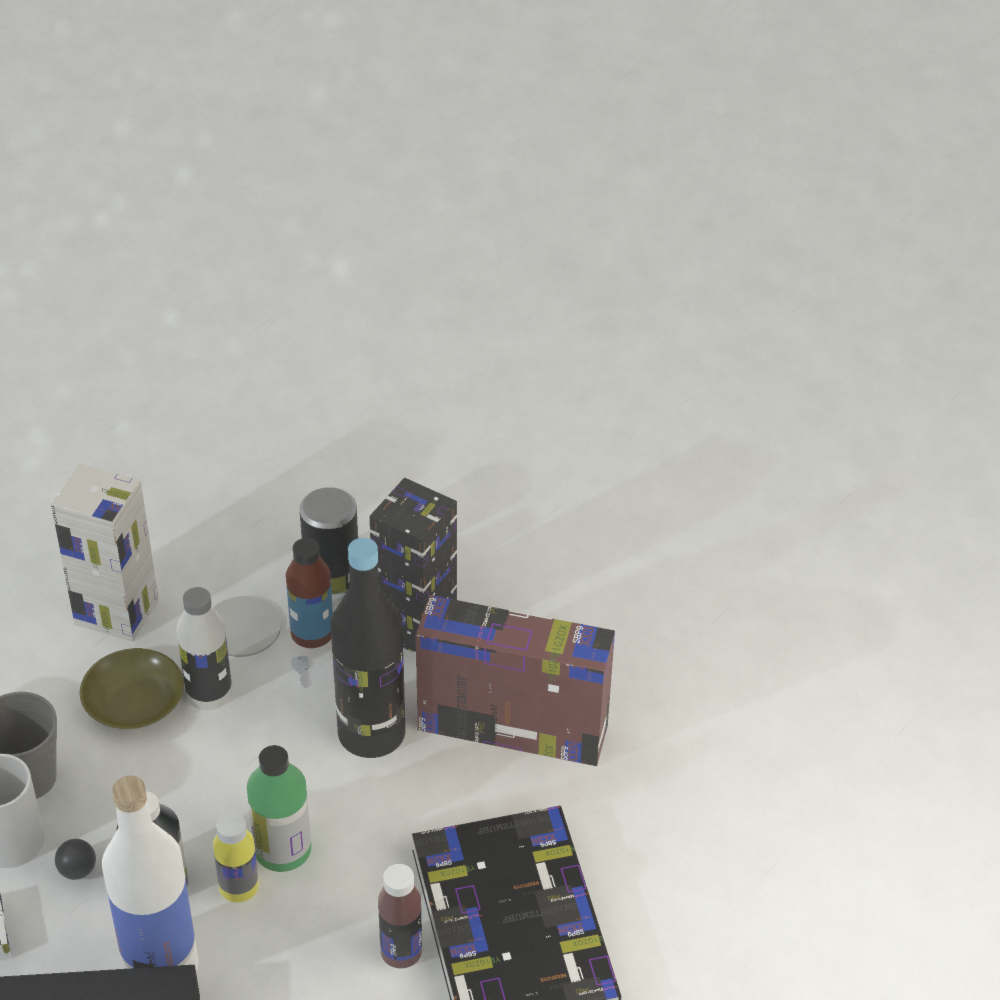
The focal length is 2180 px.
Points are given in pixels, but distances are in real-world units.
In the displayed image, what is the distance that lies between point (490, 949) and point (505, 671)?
29.8cm

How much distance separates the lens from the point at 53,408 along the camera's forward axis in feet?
9.154

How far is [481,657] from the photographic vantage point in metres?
2.318

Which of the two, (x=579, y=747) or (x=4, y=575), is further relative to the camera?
(x=4, y=575)

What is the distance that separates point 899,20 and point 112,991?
6.731 ft

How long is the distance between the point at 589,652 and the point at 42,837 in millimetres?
615

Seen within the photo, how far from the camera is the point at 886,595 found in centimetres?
258.6

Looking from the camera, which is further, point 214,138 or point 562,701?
point 214,138

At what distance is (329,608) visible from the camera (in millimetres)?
2490

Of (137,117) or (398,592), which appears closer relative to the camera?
(398,592)

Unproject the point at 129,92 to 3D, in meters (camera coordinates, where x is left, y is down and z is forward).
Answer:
(0.556, -0.611, 3.267)

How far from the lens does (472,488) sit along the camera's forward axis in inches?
106.32

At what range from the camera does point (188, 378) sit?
283.2cm

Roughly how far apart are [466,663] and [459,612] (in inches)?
2.18

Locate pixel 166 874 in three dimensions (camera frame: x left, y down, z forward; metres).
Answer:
(0.317, 0.356, 2.069)

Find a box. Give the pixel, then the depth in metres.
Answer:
(513,679), 2.331 metres

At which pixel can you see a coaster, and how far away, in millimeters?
(249, 625), 2536 millimeters

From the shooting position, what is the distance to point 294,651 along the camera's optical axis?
99.00 inches

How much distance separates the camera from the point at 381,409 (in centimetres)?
279.7
